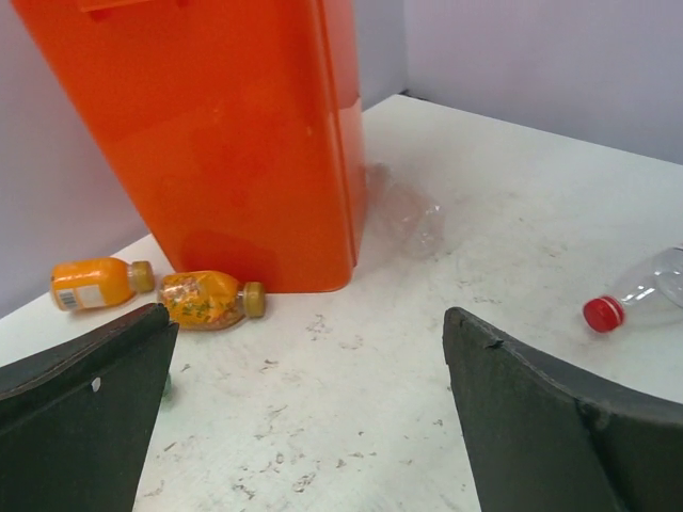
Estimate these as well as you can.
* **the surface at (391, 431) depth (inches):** 16.3
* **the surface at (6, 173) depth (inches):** 22.0
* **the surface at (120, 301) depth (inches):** 23.1
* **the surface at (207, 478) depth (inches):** 15.9
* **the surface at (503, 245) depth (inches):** 22.6
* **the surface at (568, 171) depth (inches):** 26.3
